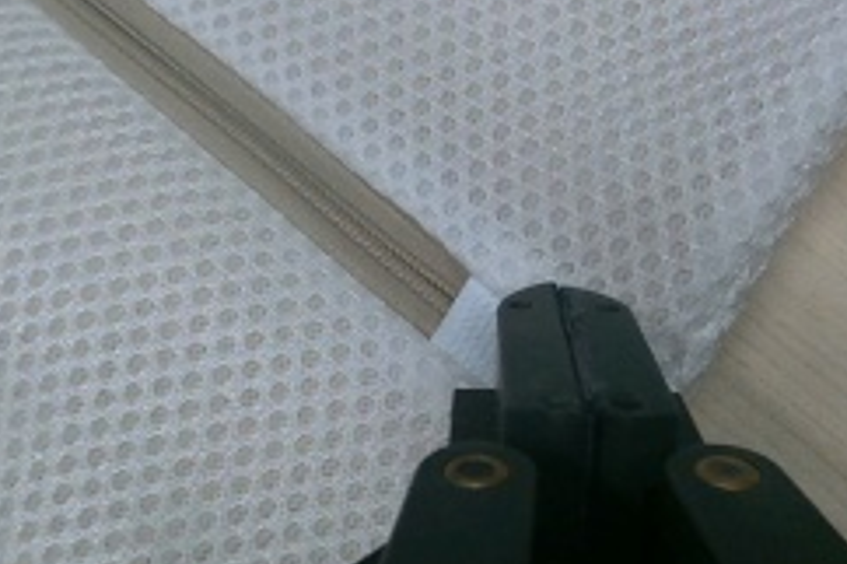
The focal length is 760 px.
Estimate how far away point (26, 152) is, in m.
0.13
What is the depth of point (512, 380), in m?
0.08
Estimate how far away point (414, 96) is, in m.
0.12
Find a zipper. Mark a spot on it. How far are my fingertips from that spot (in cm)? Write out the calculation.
Where the fingertips would meet: at (552, 352), depth ~ 11.2 cm
Zipper: at (204, 106), depth ~ 12.7 cm
Forward = object depth - fingertip depth = 12.7 - 11.2 = 1.5 cm
Right of the fingertips ~ -5.7 cm
Down from the fingertips ~ -4.0 cm
Total distance = sqrt(forward**2 + right**2 + down**2) = sqrt(1.5**2 + (-5.7)**2 + (-4.0)**2) = 7.1 cm
